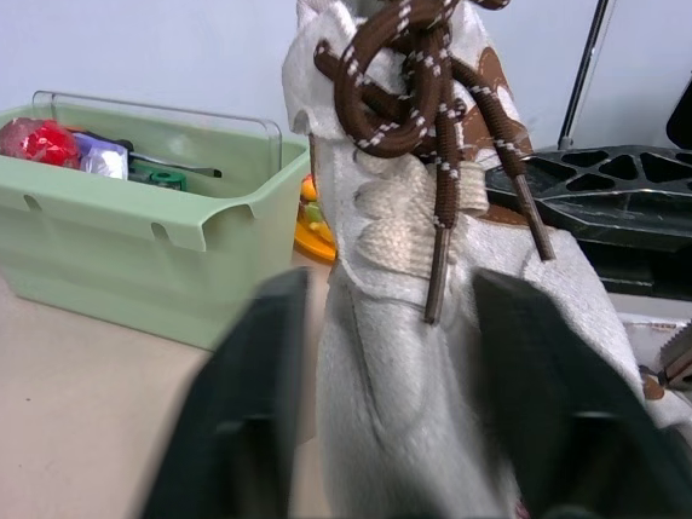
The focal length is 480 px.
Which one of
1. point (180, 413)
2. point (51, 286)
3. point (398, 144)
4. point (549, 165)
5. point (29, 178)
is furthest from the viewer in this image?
point (51, 286)

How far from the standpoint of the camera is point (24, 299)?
41.4 cm

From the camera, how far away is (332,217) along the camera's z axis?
0.106 meters

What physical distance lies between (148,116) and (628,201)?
1.321 ft

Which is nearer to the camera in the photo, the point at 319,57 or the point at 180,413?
the point at 180,413

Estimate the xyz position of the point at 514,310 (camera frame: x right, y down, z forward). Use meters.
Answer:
(0.030, 0.009, 0.085)

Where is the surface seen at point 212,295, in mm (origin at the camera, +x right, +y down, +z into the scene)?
(-93, 25, 335)

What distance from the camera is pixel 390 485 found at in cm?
8.4

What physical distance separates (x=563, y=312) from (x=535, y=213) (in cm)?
3.0

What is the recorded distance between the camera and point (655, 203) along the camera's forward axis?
0.107m

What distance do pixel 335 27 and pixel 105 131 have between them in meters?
0.398

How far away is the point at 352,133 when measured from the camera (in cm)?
9.2

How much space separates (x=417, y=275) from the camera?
0.096m

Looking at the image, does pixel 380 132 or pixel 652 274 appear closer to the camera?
pixel 380 132

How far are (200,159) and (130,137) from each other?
0.237ft

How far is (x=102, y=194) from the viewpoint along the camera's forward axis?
293 millimetres

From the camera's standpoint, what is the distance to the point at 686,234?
4.13 inches

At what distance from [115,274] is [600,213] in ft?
1.103

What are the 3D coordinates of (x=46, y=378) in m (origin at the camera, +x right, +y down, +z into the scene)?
(-0.211, 0.084, 0.336)

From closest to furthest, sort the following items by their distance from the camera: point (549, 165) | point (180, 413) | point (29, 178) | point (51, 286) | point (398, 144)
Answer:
point (180, 413)
point (398, 144)
point (549, 165)
point (29, 178)
point (51, 286)

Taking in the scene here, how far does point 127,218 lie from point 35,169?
0.263 ft

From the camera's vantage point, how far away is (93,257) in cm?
35.1
